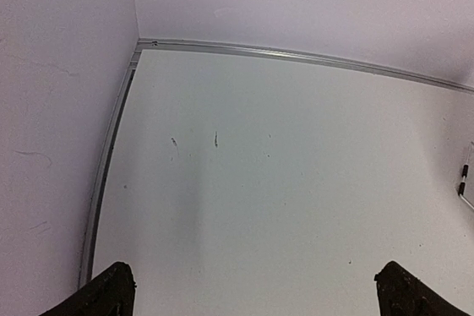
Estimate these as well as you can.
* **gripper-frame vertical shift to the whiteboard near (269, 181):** Down by 0.15 metres.
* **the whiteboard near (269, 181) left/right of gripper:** Right.
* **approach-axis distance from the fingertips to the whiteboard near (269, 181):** 0.27 metres.
